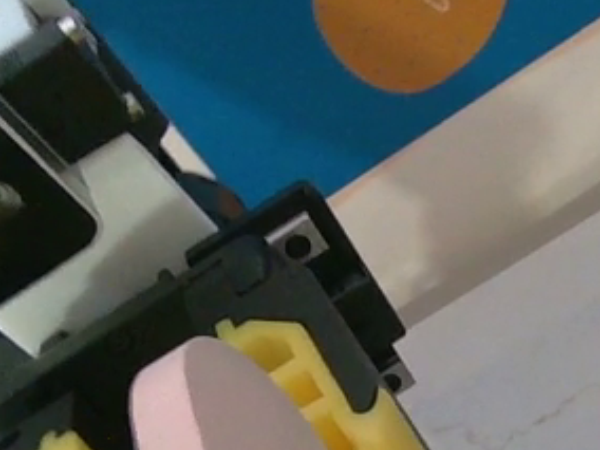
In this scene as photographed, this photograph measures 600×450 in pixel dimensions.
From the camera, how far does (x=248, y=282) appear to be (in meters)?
0.168

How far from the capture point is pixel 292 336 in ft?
0.506

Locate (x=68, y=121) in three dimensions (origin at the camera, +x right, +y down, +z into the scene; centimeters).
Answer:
(-4.3, -1.9, 16.7)

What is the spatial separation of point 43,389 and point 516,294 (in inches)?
22.10

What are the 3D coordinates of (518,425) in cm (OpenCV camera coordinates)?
(15.4, 14.1, 56.3)

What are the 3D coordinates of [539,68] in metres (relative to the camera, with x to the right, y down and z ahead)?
(0.208, -0.136, 0.719)

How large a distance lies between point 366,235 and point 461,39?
19.4 centimetres

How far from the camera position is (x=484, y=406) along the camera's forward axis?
0.603 meters

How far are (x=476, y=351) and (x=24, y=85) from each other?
21.82 inches

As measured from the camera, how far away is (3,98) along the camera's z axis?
0.520 ft

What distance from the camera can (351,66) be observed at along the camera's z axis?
0.712 meters

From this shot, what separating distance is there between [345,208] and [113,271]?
0.574 meters

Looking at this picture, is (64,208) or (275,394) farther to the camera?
(64,208)

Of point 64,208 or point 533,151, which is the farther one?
point 533,151

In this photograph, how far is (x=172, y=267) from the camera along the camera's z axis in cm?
19.8

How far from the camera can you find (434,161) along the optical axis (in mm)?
748

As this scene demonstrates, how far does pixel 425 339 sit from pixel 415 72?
229mm

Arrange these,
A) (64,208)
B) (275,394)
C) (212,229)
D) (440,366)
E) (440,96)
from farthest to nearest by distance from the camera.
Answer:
(440,96) > (440,366) > (212,229) > (64,208) > (275,394)

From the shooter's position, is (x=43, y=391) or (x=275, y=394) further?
(x=43, y=391)

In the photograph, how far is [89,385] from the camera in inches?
7.17

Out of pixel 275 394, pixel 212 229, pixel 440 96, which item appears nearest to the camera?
pixel 275 394

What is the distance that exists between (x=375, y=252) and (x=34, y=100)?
633 millimetres

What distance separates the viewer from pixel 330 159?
0.744 m
